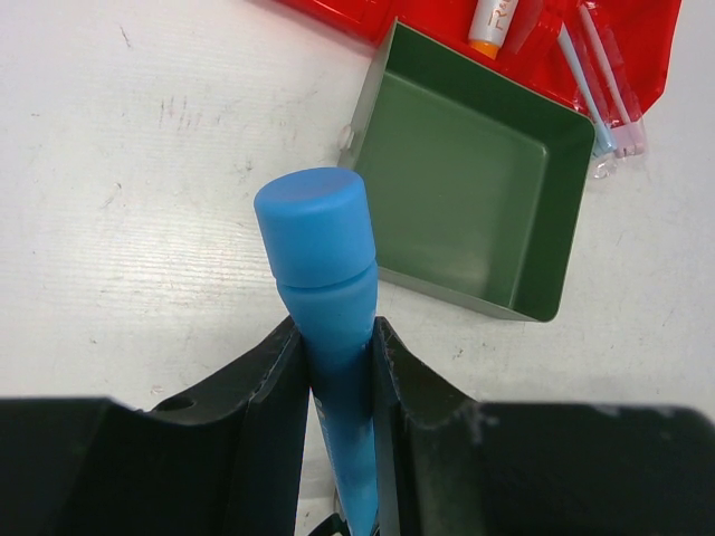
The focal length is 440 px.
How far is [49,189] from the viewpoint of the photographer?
0.31m

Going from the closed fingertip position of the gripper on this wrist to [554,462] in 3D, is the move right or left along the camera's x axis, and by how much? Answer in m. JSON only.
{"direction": "right", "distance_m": 0.019}

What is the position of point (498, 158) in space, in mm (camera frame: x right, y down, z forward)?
(135, -108, 410)

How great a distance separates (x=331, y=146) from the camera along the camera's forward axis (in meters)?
0.37

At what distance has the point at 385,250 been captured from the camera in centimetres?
37.3

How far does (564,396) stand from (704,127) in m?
0.35

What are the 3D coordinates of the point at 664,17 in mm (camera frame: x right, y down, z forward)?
(277, -229, 389)

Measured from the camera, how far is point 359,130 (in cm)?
32.7

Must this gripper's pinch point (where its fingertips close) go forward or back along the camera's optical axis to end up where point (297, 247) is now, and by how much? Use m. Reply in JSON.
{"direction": "back", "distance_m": 0.047}

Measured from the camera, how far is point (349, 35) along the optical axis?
0.38 meters

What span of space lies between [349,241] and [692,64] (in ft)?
1.93

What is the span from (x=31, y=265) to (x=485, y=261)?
0.36 meters

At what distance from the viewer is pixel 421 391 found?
3.20 inches

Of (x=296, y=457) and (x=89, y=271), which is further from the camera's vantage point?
(x=89, y=271)

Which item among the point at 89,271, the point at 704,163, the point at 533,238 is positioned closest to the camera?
the point at 89,271

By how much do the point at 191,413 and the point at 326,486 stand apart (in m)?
0.32

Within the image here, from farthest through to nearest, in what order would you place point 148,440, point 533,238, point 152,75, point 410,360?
point 533,238 > point 152,75 > point 410,360 > point 148,440

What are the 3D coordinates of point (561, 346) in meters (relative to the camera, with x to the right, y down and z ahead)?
(0.195, 0.070, 0.414)

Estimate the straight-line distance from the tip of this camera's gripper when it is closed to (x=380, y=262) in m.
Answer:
0.23

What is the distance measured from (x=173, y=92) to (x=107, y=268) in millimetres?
144

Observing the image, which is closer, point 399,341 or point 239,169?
point 399,341

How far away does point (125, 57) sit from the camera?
330mm

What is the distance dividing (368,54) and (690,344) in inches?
17.35

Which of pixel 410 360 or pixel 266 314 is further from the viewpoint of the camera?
pixel 266 314

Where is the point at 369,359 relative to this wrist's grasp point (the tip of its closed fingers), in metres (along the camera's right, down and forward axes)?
(0.009, 0.008, -0.020)

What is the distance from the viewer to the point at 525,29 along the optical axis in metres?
0.36

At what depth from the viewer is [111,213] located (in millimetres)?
319
